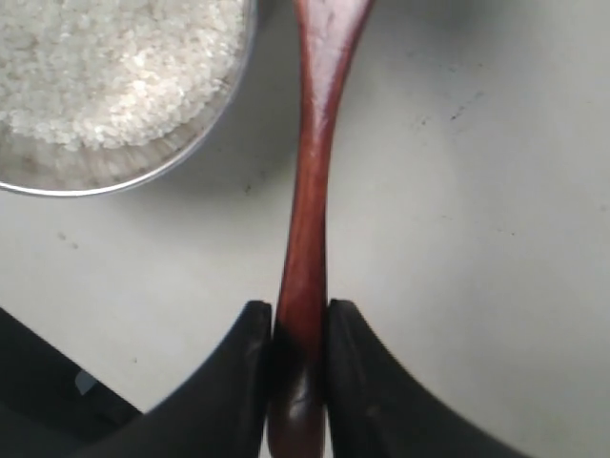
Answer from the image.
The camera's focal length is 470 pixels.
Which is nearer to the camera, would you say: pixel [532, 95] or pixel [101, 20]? Pixel [101, 20].
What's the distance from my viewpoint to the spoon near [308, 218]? 104mm.
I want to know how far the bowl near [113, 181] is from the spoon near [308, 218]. 100mm.
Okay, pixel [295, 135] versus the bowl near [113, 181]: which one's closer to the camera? The bowl near [113, 181].
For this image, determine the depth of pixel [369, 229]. 240mm.
